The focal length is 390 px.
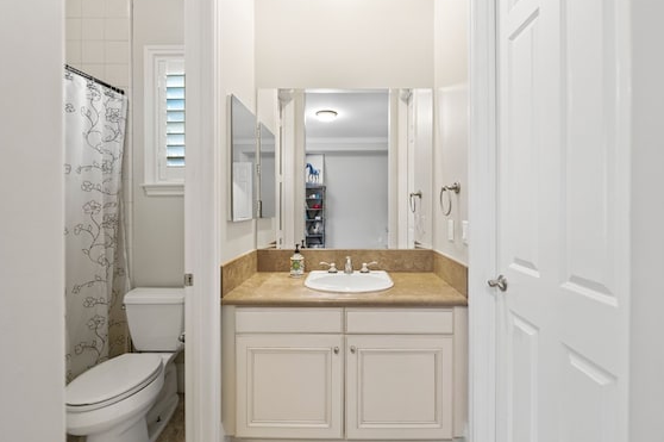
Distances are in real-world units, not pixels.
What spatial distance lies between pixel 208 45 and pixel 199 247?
838 mm

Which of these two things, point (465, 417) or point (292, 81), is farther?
point (292, 81)

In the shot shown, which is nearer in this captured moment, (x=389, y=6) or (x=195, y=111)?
(x=195, y=111)

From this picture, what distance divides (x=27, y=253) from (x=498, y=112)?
154 centimetres

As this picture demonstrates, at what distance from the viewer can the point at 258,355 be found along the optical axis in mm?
1776

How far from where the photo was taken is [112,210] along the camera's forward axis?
231 centimetres

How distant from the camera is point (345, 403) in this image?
1.77m

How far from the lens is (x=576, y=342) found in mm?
1007

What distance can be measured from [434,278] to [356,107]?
3.66ft

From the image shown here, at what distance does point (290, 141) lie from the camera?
2.36 metres

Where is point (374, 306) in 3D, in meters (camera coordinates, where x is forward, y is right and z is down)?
(1.75, 0.19, 0.39)

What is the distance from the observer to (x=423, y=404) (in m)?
1.75

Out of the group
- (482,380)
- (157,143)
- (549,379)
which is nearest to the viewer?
(549,379)

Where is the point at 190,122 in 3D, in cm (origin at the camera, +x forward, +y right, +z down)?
(161, -59, -41)

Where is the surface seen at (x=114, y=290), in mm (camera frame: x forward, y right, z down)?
(2422, -1346, 427)

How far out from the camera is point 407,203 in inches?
91.3

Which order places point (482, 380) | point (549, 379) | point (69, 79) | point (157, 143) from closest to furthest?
1. point (549, 379)
2. point (482, 380)
3. point (69, 79)
4. point (157, 143)

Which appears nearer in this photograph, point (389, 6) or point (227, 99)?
point (227, 99)

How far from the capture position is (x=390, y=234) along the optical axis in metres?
2.35

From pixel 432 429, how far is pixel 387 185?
1.31m

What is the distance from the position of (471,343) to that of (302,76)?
174cm

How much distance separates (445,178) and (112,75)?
6.81ft

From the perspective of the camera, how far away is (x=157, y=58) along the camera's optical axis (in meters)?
2.37
